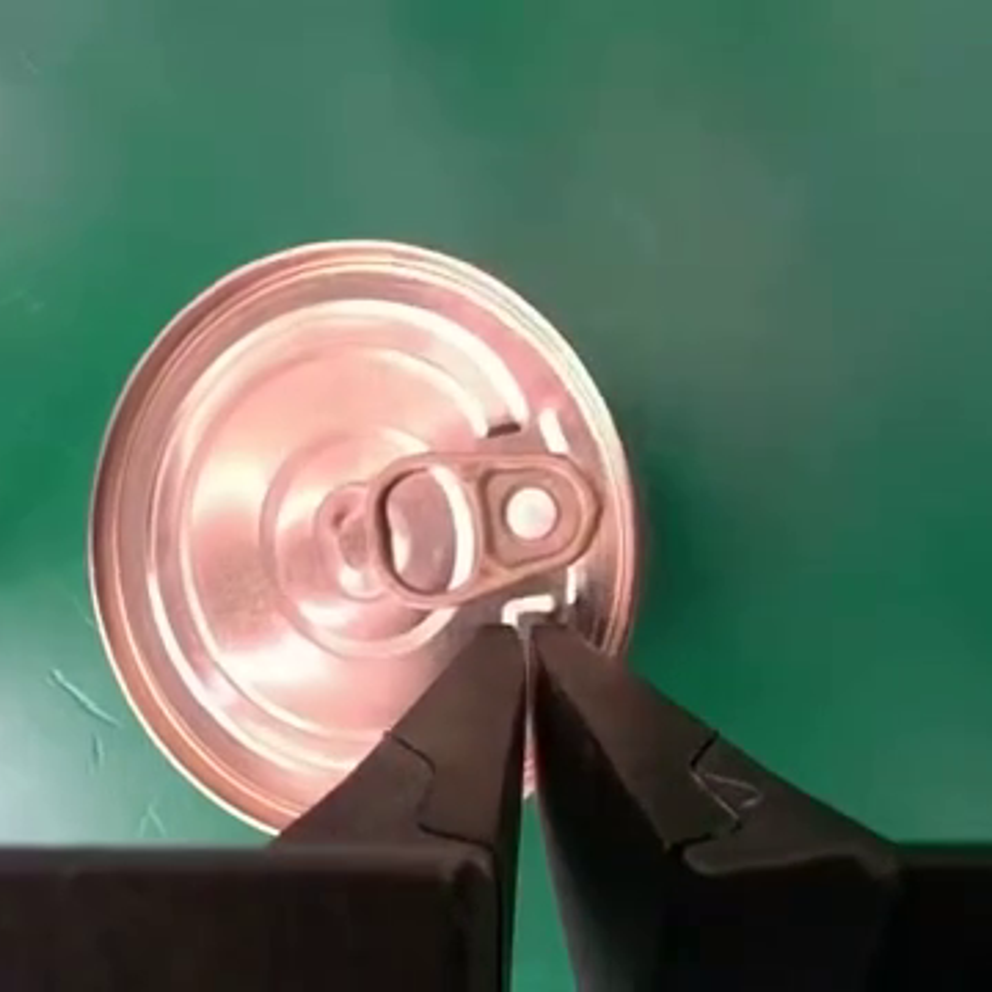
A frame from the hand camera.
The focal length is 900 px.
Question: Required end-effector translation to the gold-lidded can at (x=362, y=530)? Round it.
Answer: 2 cm to the left, 1 cm up and 2 cm forward, gripper frame.

